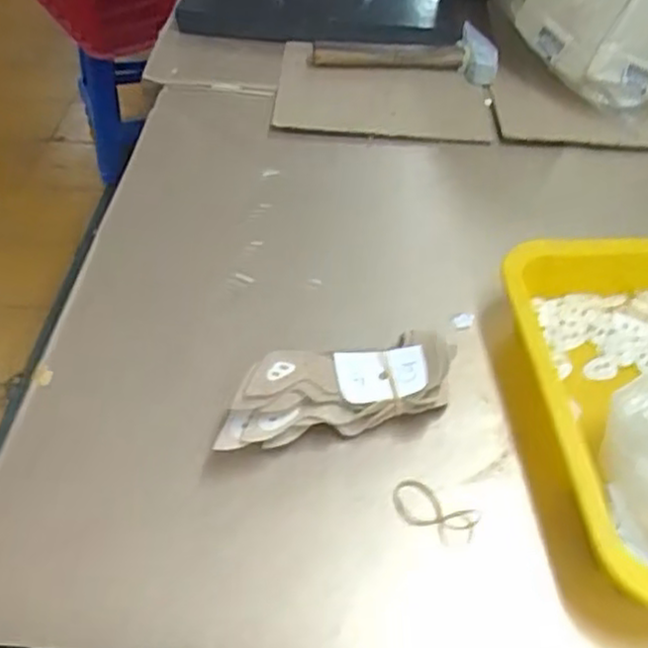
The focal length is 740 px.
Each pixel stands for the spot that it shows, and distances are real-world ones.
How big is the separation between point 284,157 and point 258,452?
0.305m

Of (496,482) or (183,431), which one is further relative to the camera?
(183,431)

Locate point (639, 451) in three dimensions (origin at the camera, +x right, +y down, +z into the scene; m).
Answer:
(0.166, 0.067, 0.385)

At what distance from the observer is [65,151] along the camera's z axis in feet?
5.989

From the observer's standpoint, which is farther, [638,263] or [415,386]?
[638,263]

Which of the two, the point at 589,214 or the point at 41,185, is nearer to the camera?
the point at 589,214

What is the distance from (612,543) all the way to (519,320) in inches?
7.12

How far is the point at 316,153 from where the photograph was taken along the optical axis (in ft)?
2.134

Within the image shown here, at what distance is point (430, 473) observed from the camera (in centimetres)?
41.8

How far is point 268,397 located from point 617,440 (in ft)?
0.634

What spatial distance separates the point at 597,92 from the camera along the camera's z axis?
673 mm

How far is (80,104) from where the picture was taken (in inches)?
75.21

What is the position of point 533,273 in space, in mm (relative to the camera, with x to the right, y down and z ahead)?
(143, -34, 497)

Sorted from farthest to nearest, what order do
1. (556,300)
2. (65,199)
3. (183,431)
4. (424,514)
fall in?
(65,199) → (556,300) → (183,431) → (424,514)

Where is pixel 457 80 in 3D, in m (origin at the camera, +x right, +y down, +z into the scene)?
(0.133, -0.243, 0.720)

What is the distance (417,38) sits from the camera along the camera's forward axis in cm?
75.1

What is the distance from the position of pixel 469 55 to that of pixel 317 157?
0.212m

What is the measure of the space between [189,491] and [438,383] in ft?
0.501

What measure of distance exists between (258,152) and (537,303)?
0.281 meters

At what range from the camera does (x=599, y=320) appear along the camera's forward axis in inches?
19.53

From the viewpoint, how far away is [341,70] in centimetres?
71.7

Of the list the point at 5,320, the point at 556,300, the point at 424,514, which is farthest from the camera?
the point at 5,320

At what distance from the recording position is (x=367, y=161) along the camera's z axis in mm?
649
